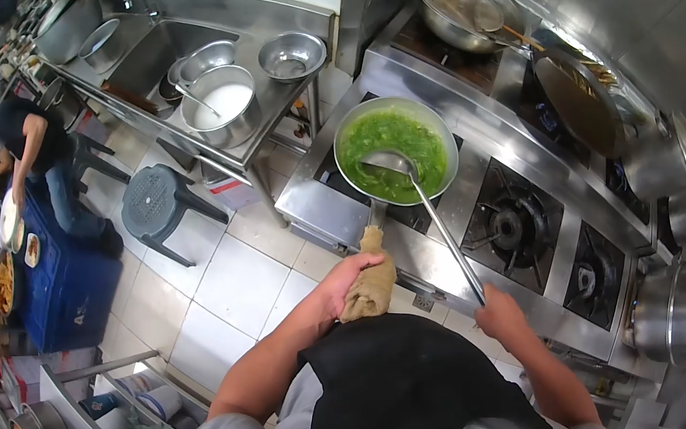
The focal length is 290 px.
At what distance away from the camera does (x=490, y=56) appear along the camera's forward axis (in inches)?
28.64

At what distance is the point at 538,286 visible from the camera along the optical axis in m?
0.662

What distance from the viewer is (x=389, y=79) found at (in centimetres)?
80.5

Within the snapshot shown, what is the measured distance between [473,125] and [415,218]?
0.365 m

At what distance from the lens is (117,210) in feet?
4.866

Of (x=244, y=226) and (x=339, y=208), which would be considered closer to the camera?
(x=339, y=208)

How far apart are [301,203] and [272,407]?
1.573 ft

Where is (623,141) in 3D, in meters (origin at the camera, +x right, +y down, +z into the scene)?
(0.911, -0.260, 0.596)

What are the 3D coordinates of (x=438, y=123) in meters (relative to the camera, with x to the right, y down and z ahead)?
(0.235, -0.229, 0.674)

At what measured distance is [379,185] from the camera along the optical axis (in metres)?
0.699

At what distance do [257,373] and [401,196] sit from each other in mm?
496

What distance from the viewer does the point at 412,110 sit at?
0.700 meters

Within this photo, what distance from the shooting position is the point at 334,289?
44.7 centimetres

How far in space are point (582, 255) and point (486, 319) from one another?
63.1 centimetres

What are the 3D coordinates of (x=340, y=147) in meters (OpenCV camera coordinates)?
(-0.008, -0.156, 0.665)

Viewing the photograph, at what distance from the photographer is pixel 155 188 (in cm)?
104.0

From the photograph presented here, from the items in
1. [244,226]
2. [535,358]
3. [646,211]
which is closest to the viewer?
[535,358]

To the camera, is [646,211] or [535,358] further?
[646,211]

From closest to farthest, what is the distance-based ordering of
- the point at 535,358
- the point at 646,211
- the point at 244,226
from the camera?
the point at 535,358 → the point at 646,211 → the point at 244,226

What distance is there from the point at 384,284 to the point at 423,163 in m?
0.361

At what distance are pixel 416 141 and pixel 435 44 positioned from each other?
0.321m

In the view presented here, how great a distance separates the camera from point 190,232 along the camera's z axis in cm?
140.0
